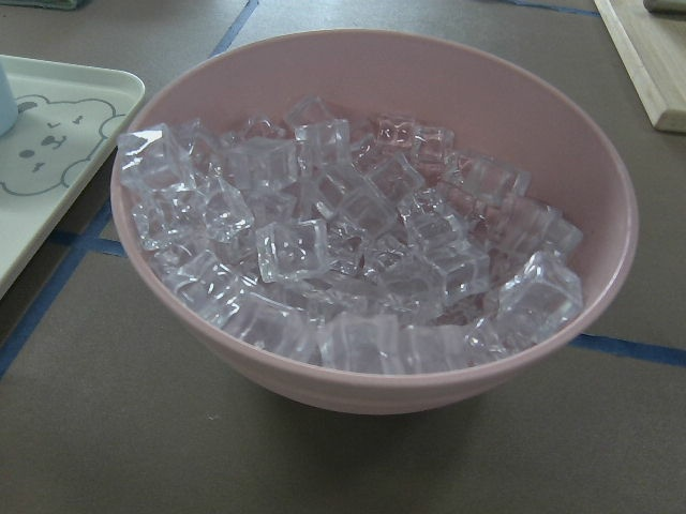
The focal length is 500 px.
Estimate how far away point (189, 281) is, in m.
0.161
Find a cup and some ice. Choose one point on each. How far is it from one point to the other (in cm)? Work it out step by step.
Cup: at (8, 106), depth ≈ 33.9 cm
Ice: at (292, 248), depth ≈ 20.4 cm
Gap in the image plane ≈ 23.1 cm
Depth gap = 33.9 - 20.4 = 13.5 cm
Straight-line distance = √(gap in the image plane² + depth gap²) = √(23.1² + 13.5²) = 26.8 cm
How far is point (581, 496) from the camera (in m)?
0.211
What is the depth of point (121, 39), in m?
0.431
